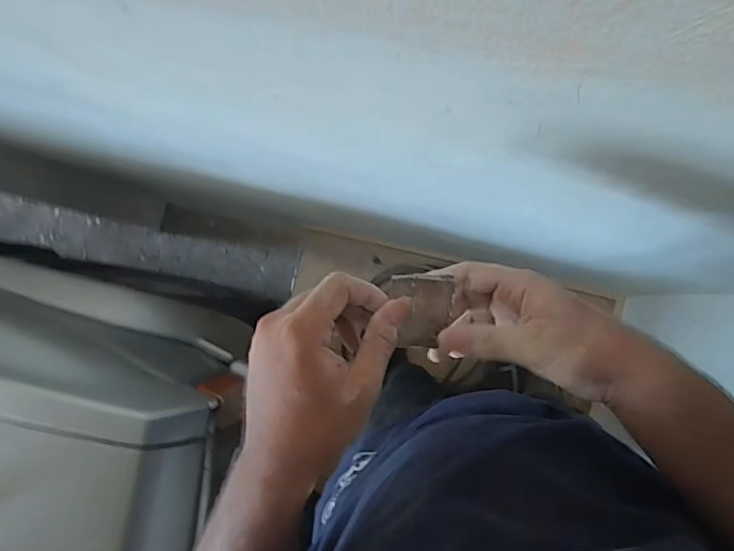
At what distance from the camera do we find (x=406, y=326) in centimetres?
32.6

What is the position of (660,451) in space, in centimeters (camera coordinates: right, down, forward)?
(19.0, 11.4, 29.0)

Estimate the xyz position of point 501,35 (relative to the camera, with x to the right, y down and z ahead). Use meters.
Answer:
(0.063, -0.112, 0.213)

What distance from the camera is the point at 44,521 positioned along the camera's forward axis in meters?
0.761

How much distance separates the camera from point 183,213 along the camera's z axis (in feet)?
6.401

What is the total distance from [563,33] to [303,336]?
203 millimetres

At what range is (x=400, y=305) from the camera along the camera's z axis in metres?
0.315

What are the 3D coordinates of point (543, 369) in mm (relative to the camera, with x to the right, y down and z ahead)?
(115, 61, 295)

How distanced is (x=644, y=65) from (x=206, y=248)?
74.88 inches

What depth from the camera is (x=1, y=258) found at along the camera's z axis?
1.352 metres

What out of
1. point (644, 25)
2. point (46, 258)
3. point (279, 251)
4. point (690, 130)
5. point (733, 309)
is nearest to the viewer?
point (644, 25)

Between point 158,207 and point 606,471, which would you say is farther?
point 158,207

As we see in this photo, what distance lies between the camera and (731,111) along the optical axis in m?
0.223

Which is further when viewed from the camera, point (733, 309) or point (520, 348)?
point (733, 309)

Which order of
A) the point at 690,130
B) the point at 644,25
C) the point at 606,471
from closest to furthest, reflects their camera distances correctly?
the point at 644,25
the point at 690,130
the point at 606,471

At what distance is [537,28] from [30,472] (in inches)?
37.12

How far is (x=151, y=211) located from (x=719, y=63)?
204.1cm

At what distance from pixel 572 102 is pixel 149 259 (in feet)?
6.514

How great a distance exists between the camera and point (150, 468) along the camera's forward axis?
31.07 inches

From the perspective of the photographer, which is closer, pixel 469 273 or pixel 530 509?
pixel 530 509

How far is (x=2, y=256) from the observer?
1.371 meters

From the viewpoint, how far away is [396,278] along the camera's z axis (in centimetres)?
31.4

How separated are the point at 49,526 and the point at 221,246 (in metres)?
1.293
